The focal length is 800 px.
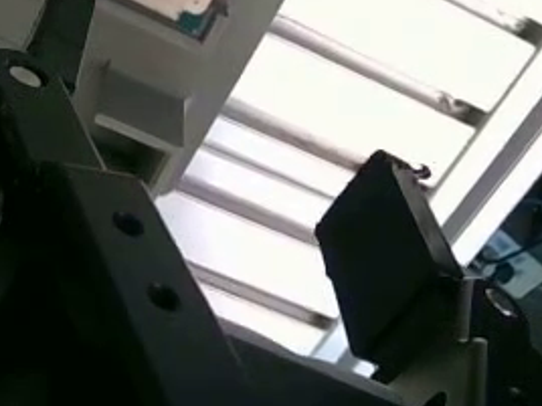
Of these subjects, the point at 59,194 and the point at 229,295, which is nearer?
the point at 59,194

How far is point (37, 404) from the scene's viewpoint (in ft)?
0.236

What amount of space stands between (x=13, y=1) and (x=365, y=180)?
0.602 ft

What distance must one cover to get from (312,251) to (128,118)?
0.123 m

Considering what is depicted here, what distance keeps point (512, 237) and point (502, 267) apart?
0.196 ft

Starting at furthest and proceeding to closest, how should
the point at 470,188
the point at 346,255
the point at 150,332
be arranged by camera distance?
1. the point at 470,188
2. the point at 346,255
3. the point at 150,332

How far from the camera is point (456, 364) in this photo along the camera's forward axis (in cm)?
10.6

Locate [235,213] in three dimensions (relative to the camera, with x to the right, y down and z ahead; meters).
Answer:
(-0.016, 0.004, 0.349)

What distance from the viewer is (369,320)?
0.135 metres

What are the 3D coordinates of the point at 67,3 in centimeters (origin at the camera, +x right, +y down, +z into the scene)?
(-3.5, -3.4, 13.3)

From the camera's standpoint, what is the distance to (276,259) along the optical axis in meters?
0.363

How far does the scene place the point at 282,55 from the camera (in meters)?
0.309

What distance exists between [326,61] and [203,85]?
0.161ft

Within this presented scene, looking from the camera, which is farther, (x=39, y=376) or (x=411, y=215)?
(x=411, y=215)

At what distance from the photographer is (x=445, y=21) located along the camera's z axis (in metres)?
0.309

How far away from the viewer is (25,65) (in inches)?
4.30

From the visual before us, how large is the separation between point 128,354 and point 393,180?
0.085 metres

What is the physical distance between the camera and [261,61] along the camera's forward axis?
0.310 m

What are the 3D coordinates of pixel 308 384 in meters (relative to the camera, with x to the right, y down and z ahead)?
(0.004, 0.020, 0.092)

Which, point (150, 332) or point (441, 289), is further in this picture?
point (441, 289)

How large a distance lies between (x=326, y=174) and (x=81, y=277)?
26.9cm

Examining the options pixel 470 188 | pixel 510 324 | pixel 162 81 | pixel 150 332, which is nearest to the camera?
pixel 150 332

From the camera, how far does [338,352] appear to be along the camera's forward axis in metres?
0.397
